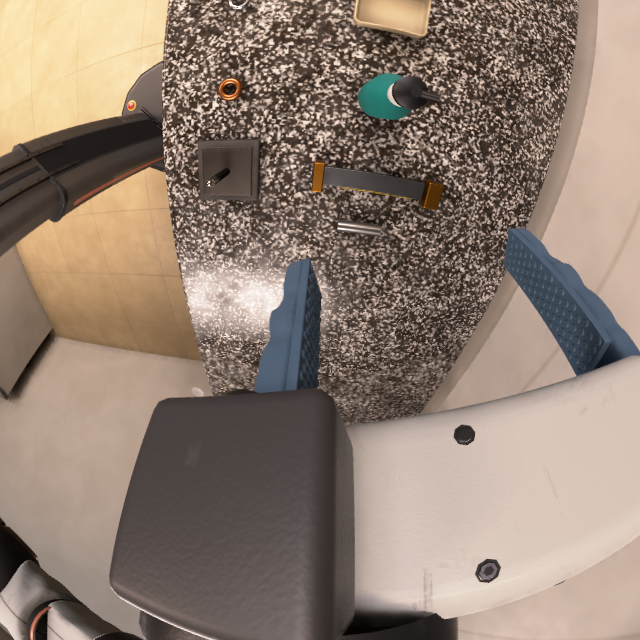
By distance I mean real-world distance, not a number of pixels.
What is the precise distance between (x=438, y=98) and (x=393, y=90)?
0.039 meters

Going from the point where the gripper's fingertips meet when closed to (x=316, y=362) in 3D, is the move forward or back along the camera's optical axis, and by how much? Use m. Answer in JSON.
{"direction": "back", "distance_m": 0.029}

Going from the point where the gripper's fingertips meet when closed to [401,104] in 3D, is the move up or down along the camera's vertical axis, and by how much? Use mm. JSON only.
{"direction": "up", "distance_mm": 165}

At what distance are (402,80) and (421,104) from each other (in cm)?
2.7

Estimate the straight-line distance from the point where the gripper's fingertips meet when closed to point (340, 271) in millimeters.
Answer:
386

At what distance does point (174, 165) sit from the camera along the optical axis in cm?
37.3

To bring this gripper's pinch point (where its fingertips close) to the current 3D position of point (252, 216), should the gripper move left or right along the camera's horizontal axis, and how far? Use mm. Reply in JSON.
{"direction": "left", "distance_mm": 111}

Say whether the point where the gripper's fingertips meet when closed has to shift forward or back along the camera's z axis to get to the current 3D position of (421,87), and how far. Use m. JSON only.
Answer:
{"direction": "forward", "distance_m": 0.037}

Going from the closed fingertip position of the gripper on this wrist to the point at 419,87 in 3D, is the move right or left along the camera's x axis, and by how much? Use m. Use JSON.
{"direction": "right", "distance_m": 0.082}

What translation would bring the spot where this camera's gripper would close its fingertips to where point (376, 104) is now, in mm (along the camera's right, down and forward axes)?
(63, -214, 107)

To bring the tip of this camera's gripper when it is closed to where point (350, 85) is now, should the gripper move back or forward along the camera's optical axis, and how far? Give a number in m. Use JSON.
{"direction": "forward", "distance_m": 0.166}

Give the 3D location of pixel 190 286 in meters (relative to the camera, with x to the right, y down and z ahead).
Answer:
(-0.265, -0.069, 0.537)

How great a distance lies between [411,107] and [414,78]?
28 mm

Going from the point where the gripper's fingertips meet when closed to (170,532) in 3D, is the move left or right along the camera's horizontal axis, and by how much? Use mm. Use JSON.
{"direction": "left", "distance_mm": 17}

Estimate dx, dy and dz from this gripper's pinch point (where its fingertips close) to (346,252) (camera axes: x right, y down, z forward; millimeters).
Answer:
(48, -98, 352)

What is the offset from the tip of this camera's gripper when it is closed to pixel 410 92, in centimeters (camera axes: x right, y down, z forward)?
(7.5, -16.5, 3.6)

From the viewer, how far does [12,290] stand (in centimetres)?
134.1

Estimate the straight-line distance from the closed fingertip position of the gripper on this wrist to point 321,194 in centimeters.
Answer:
33.3

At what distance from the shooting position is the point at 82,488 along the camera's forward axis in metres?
1.152

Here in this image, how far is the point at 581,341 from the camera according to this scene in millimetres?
68
